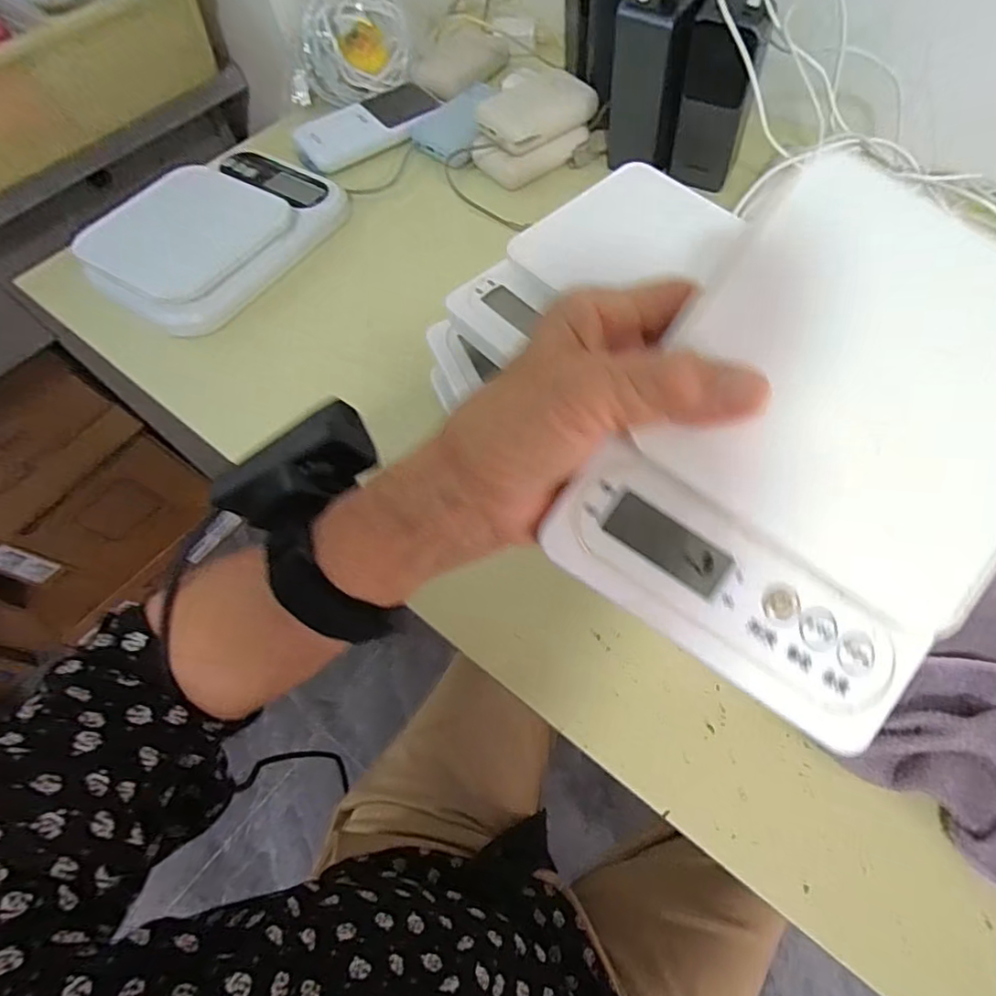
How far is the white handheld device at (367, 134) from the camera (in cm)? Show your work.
Edges: (300, 159), (437, 100)
Real size ≈ 14.6 cm
Apparent size = √((437 - 300)² + (159 - 100)²) = 149 px
Focal length ≈ 570 px
Depth = focal length · real size / apparent size = 570 · 14.6 / 149 = 55.9 cm
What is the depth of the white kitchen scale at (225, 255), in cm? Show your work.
Edges: (117, 304), (313, 173)
Real size ≈ 20.3 cm
Apparent size = √((313 - 117)² + (304 - 173)²) = 236 px
Depth = focal length · real size / apparent size = 570 · 20.3 / 236 = 49.0 cm
